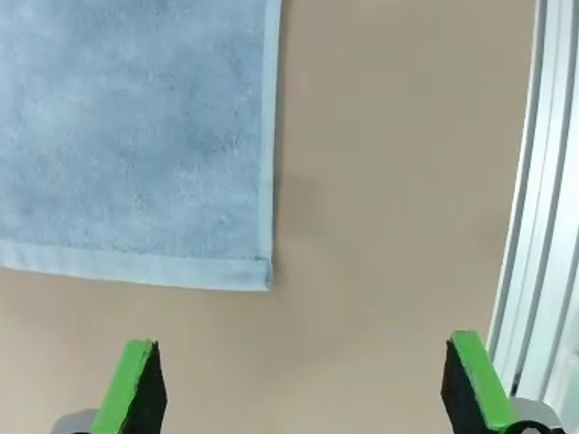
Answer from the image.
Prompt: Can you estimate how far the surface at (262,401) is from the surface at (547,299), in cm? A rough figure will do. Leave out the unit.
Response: 26

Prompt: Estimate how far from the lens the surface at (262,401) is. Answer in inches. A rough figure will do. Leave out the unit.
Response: 13

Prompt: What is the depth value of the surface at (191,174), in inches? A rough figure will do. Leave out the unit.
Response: 12

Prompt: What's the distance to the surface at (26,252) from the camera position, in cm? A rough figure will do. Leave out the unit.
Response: 32

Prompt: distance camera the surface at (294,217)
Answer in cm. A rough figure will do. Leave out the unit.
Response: 30

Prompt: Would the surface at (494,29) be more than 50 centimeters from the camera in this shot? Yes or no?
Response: No

